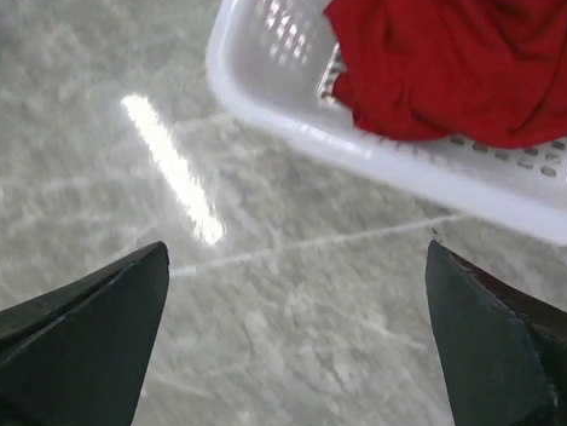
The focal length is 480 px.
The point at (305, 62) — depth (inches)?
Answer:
about 12.7 inches
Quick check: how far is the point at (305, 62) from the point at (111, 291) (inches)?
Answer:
about 9.9 inches
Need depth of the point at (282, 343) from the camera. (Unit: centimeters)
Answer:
about 34.1 centimeters
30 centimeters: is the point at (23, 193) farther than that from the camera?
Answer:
yes
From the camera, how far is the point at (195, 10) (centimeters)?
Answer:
about 36.4 centimeters
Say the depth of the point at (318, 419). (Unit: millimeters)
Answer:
about 334 millimeters
